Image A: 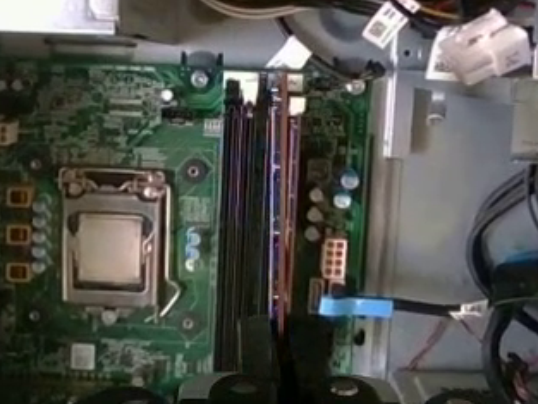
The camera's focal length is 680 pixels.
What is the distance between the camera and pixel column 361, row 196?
13 inches.
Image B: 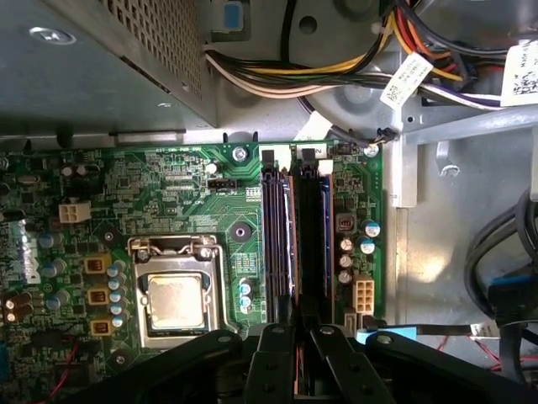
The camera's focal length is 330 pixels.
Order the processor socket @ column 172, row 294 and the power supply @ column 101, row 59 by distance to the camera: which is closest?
The power supply.
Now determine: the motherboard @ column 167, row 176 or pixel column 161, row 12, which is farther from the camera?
The motherboard @ column 167, row 176.
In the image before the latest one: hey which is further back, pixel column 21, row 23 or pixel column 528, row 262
Pixel column 528, row 262.
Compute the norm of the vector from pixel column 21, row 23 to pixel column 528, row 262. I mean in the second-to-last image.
10 inches.
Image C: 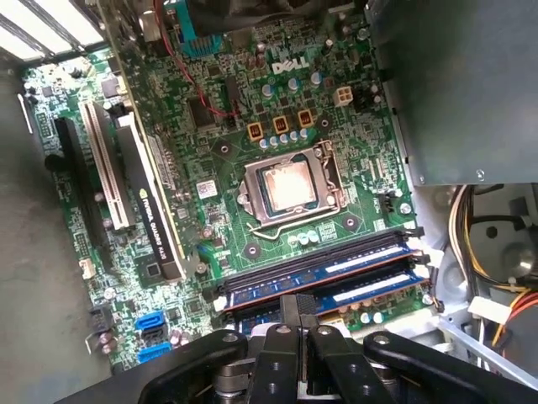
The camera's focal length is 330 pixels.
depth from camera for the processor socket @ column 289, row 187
9 inches.
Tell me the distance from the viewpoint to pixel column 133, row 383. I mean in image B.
3 inches.
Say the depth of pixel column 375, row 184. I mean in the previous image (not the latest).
7 inches.
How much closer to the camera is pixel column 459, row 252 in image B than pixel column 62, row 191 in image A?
4 inches.
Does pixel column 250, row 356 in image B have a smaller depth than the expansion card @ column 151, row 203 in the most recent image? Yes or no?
Yes.
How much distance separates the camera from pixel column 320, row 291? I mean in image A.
13 inches.
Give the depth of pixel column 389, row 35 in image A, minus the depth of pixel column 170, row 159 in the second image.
4 inches.
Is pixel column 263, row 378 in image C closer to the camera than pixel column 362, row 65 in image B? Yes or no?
Yes.
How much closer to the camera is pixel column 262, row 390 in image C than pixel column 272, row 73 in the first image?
10 inches.
